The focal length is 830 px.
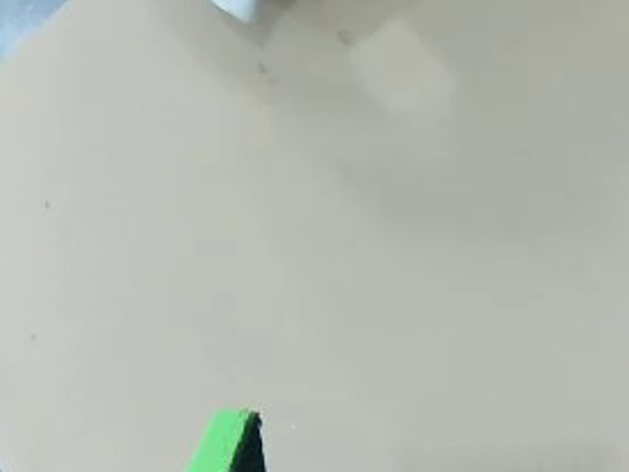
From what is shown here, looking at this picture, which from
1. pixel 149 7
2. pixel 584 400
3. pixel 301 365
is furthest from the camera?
pixel 149 7

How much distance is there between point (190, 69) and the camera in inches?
21.38

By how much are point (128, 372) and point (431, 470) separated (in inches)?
8.12

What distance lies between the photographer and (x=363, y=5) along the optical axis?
49.8cm

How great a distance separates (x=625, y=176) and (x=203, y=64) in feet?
0.925

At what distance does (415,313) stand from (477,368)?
1.81 inches

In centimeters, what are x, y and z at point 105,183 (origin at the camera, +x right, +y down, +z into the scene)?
(-14.4, -3.5, 55.6)

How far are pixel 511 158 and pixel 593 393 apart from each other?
0.444 ft

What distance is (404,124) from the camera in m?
0.474

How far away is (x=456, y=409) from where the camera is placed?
43.2 centimetres

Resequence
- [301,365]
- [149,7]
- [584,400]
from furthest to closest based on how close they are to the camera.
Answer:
[149,7], [301,365], [584,400]

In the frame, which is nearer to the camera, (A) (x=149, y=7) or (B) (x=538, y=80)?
(B) (x=538, y=80)

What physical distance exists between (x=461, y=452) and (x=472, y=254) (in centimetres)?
10.8

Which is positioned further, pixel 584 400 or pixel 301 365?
pixel 301 365

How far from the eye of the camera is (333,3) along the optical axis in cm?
50.8

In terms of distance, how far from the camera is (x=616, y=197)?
41.7cm

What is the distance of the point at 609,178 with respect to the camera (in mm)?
420

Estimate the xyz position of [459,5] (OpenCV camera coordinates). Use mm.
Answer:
(86, -136, 472)

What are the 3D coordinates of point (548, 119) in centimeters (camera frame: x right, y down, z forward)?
(12.9, -6.3, 43.9)

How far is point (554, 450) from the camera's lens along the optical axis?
407 mm

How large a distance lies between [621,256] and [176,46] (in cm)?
32.5

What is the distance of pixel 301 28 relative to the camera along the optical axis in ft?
1.684

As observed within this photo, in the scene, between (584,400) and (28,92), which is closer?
(584,400)
